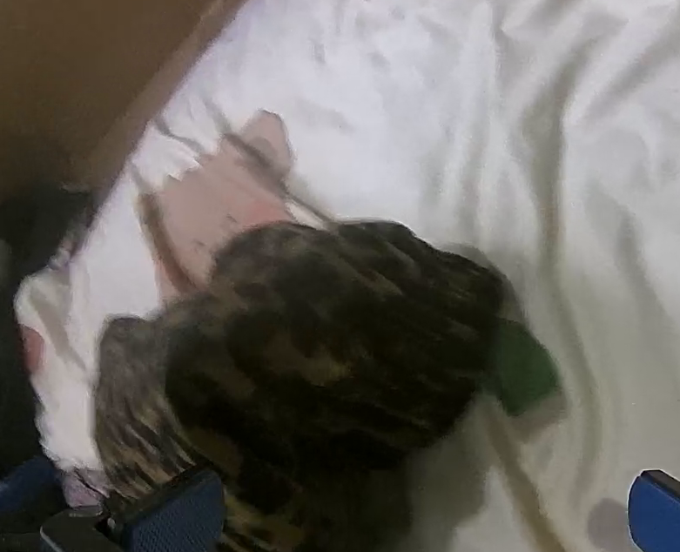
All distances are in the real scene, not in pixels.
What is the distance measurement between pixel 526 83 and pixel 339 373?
0.526ft

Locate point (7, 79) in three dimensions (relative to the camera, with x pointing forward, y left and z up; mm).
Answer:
(663, 395, 231)

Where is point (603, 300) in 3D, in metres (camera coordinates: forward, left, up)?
(0.236, -0.102, -0.009)

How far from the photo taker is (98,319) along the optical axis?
59.9 cm

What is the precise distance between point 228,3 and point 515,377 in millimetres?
481

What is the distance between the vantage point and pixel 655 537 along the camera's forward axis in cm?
10.7

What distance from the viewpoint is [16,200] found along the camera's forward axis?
819 mm

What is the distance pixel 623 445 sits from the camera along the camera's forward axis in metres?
0.217

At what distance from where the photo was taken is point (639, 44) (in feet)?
0.783

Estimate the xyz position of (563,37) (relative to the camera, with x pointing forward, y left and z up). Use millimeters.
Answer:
(269, -98, 111)

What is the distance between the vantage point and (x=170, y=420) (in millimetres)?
197

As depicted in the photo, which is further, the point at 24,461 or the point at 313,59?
the point at 24,461

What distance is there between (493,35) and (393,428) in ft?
0.637

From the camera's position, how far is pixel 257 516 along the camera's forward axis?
212mm

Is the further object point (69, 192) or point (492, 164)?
point (69, 192)

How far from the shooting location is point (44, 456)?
63.5cm

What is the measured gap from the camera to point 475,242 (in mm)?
288

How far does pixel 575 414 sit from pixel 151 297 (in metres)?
0.374

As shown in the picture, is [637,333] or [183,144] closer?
[637,333]

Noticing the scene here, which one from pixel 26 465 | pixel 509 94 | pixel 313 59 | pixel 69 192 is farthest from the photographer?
pixel 69 192

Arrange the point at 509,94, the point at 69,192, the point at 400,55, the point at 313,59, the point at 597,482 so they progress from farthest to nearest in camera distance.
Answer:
the point at 69,192
the point at 313,59
the point at 400,55
the point at 509,94
the point at 597,482

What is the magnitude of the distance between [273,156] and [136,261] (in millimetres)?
195

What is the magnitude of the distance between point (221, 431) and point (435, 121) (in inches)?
7.69
